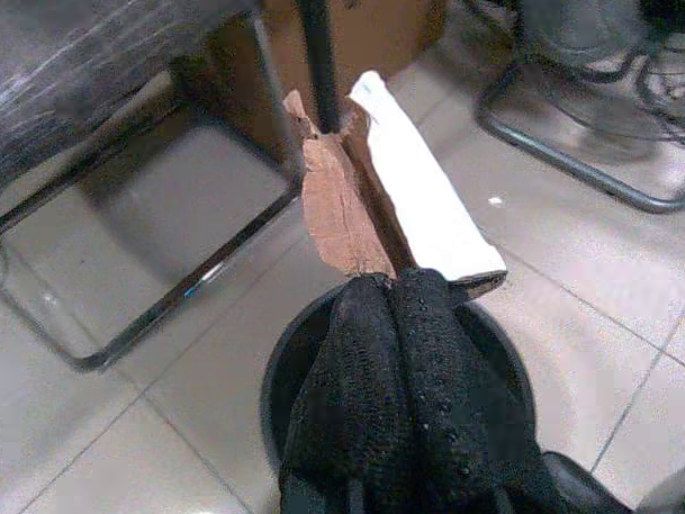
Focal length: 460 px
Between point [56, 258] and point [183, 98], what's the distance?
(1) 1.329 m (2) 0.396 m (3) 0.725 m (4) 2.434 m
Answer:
2
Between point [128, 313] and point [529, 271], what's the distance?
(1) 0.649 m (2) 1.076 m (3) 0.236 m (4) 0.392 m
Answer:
1
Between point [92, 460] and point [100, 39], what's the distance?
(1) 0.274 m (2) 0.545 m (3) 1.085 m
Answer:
2
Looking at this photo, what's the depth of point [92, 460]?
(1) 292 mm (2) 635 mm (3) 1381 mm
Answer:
2
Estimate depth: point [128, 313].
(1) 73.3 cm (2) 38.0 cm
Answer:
1
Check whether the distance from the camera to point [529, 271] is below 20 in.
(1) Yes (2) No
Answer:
2
